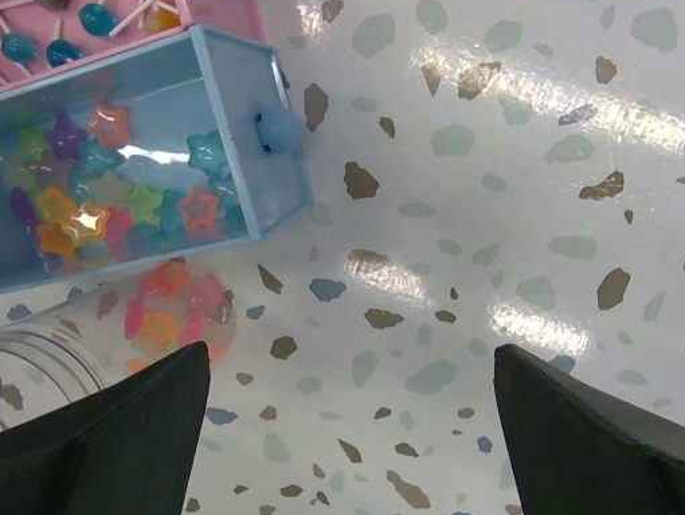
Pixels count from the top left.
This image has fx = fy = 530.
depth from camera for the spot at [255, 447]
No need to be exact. Roughly 30 centimetres.
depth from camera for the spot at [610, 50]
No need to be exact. Roughly 22 centimetres.
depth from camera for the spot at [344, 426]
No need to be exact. Roughly 29 centimetres.
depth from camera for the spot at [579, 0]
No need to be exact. Roughly 22 centimetres.
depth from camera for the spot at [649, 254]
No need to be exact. Roughly 23 centimetres.
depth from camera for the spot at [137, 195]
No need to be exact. Roughly 27 centimetres.
